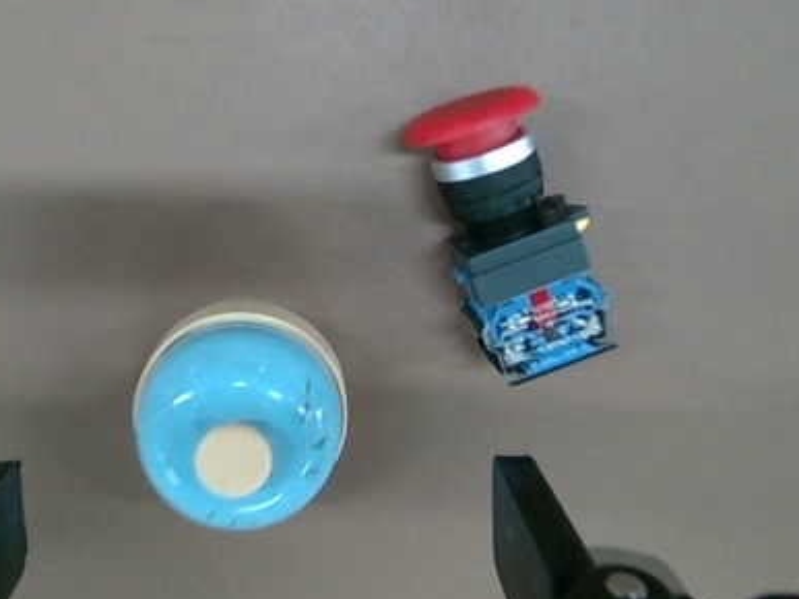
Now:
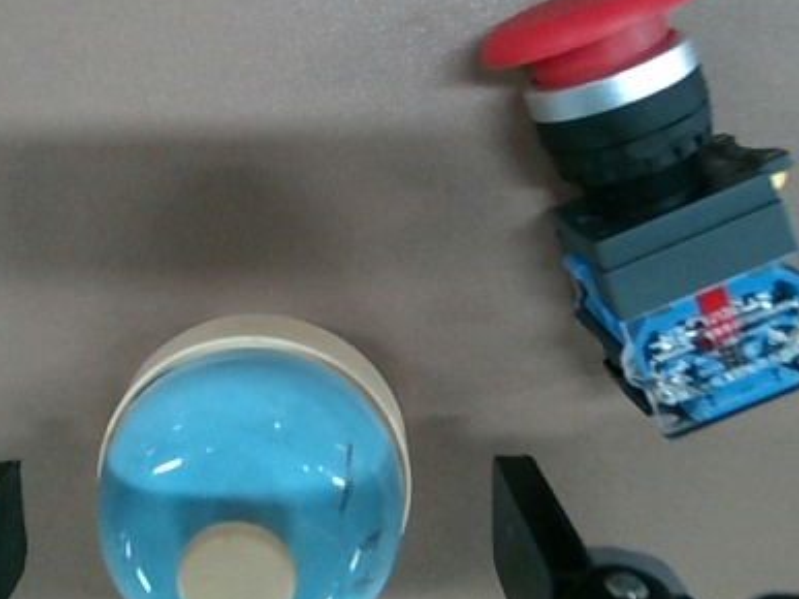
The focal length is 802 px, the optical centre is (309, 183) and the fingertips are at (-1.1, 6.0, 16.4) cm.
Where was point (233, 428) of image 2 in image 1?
[232, 368]
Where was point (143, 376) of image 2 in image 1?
[170, 337]
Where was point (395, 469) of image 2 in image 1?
[336, 402]
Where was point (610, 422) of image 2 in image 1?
[482, 384]
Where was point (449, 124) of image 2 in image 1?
[383, 179]
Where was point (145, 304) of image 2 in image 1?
[169, 295]
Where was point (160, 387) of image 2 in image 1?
[184, 342]
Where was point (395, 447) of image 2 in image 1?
[337, 388]
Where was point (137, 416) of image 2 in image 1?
[169, 359]
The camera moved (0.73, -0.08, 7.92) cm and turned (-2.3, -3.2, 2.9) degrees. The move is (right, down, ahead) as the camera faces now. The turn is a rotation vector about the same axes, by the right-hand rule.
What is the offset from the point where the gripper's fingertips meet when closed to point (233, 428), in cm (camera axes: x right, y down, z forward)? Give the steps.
Match in image 1: (232, 368)
Lens distortion: small
With the camera's turn undone = (232, 368) rotated by (2.3, 3.2, -2.9) degrees = (286, 336)
Shift in y = 336 − 428 = -92 px
Pixels from centre = 336 − 183 = 153 px
Depth = (focal length × move down − pixels from centre × move ahead) ÷ shift = (802 × (-0.08) − 153 × 7.92) ÷ (-92) = (-64.16 − 1211.76) ÷ (-92) = -1275.92 ÷ (-92) = 13.9 cm
Right of the camera = (x − centre x) × depth ÷ focal length = (233 − 309) × 13.9 ÷ 802 = -1.3 cm
Down from the camera = (y − centre y) × depth ÷ focal length = (428 − 183) × 13.9 ÷ 802 = 4.2 cm
From the fingertips = (right, down, depth) − fingertips = (-1.3, 4.2, 13.9) − (-1.1, 6.0, 16.4) = (-0.2, -1.8, -2.5) cm
Between the fingers? no
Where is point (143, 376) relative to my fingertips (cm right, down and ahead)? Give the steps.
Match in image 1: (170, 337)
Lens distortion: small
With the camera's turn undone = (170, 337) rotated by (2.3, 3.2, -2.9) degrees = (224, 308)
Shift in x = 224 − 143 = 81 px
Pixels from centre = 224 − 309 = -85 px
Depth = (focal length × move right − pixels from centre × move ahead) ÷ shift = (802 × 0.73 − (-85) × 7.92) ÷ 81 = (585.46 − (-673.2)) ÷ 81 = 1258.66 ÷ 81 = 15.5 cm
Right of the camera = (x − centre x) × depth ÷ focal length = (143 − 309) × 15.5 ÷ 802 = -3.2 cm
Down from the camera = (y − centre y) × depth ÷ focal length = (376 − 183) × 15.5 ÷ 802 = 3.7 cm
From the fingertips = (right, down, depth) − fingertips = (-3.2, 3.7, 15.5) − (-1.1, 6.0, 16.4) = (-2.1, -2.3, -0.9) cm
Between the fingers? no
